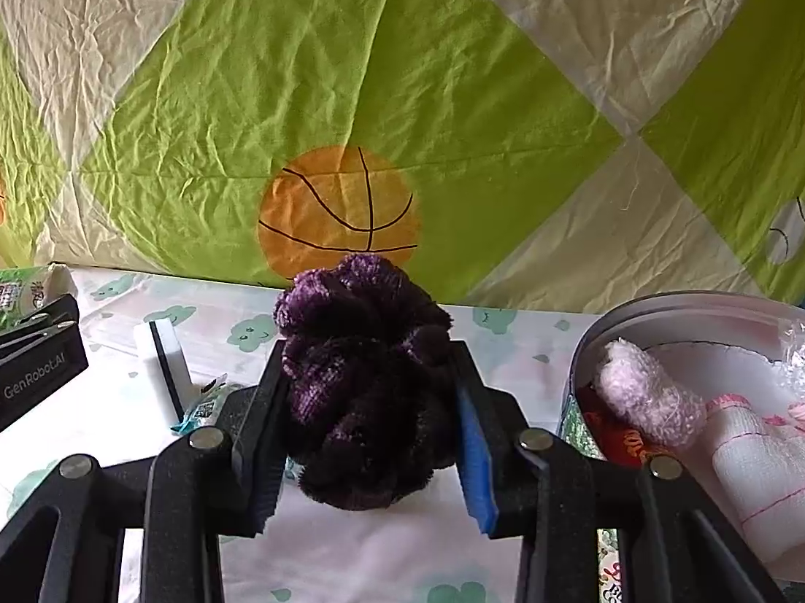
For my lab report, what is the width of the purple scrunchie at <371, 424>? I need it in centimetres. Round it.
Roughly 4 cm.
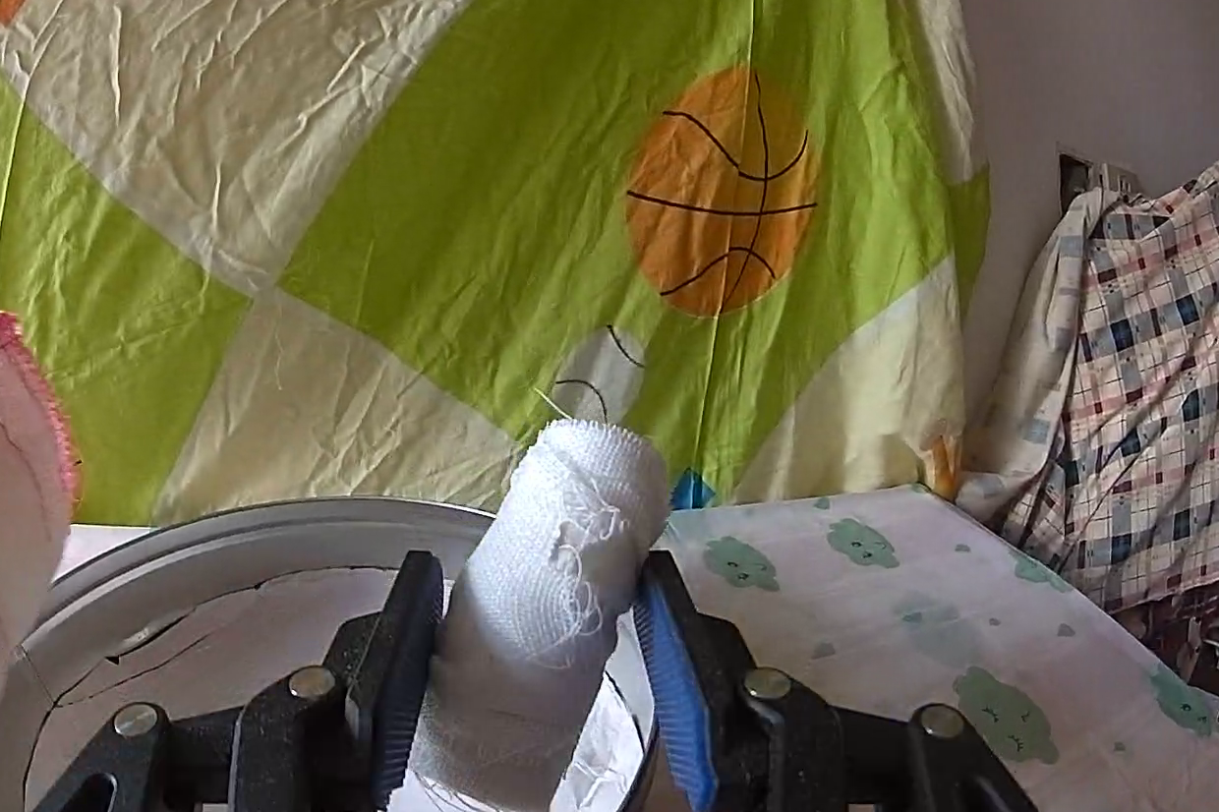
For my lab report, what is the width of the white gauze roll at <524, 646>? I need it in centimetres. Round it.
Roughly 3 cm.
